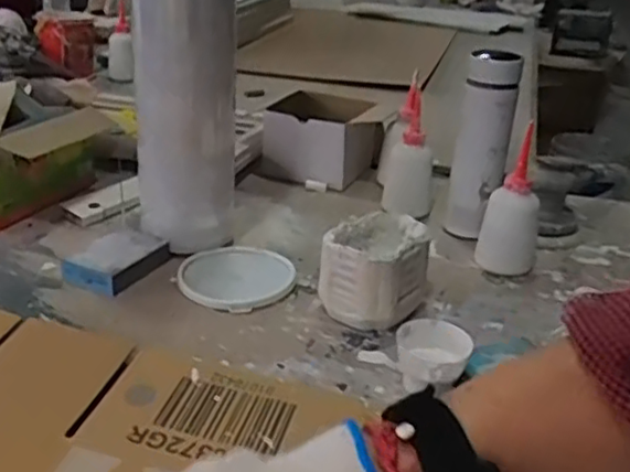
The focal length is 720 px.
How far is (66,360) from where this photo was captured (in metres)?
0.601

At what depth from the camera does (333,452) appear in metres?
0.289

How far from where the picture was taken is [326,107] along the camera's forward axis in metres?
1.074

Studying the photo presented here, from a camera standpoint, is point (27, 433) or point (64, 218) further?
point (64, 218)

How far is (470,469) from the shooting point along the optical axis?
27.8cm

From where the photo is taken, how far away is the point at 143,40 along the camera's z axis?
0.727 meters

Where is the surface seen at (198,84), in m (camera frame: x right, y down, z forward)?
(-0.122, -0.159, 0.748)

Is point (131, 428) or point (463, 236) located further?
point (463, 236)

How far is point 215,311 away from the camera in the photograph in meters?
0.718

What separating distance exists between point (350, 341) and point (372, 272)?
7.4 centimetres

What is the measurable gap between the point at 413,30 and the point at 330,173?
4.390 feet

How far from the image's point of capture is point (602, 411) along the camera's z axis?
0.932ft

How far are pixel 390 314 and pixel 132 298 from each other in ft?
0.876

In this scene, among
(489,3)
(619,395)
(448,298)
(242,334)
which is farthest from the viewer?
(489,3)

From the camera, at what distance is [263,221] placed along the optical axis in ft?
2.998

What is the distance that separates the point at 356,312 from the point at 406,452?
0.423 meters

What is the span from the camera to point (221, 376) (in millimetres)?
598

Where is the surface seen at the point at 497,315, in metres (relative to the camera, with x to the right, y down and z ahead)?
(0.191, 0.084, 0.757)

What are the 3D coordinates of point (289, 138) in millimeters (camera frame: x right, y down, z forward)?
(-35, -135, 994)

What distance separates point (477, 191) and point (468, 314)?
0.592 ft

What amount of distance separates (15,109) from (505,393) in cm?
76.9

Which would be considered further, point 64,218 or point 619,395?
point 64,218

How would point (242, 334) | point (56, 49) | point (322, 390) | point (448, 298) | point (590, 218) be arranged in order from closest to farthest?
1. point (322, 390)
2. point (242, 334)
3. point (448, 298)
4. point (590, 218)
5. point (56, 49)
